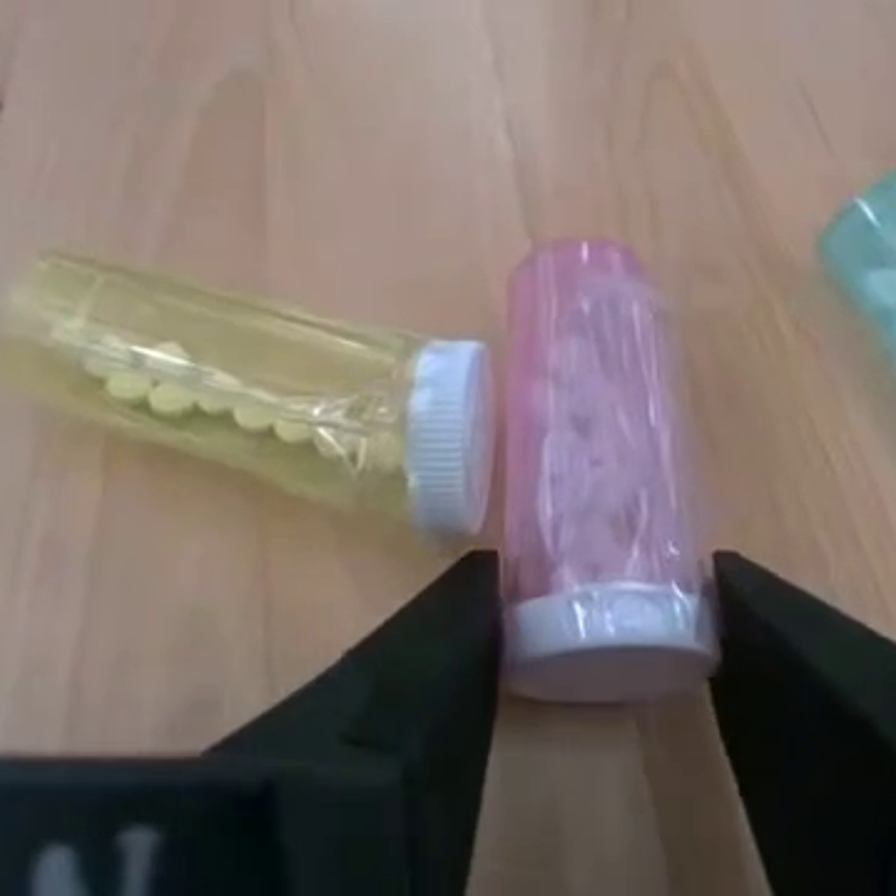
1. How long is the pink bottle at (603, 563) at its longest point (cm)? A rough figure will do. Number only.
6
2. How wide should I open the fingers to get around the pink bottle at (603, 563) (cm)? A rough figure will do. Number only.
2
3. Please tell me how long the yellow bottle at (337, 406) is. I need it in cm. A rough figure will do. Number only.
7
